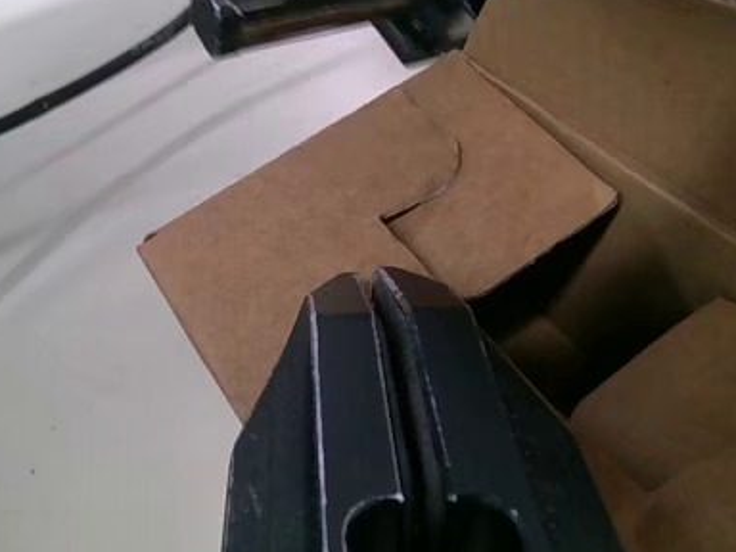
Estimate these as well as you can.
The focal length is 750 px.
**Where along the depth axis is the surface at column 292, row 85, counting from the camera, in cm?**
26.2 cm

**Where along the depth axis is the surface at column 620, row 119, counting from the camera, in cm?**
10.8 cm

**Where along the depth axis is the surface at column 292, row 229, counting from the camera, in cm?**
12.0 cm

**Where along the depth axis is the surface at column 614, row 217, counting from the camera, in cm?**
11.7 cm

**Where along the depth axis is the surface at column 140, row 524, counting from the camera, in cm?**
17.2 cm

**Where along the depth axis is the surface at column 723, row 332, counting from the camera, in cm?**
9.6 cm

